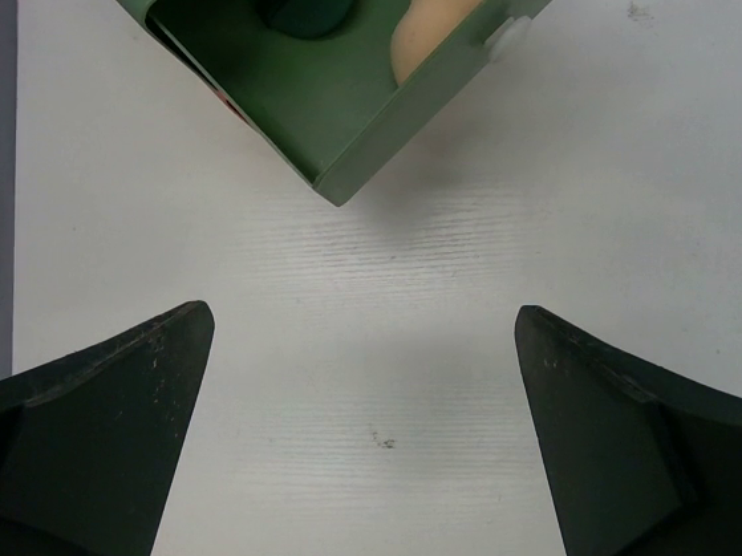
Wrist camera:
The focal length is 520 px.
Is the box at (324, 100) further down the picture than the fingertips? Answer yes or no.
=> no
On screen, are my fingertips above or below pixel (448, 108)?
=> below
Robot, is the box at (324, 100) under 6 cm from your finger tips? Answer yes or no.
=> no
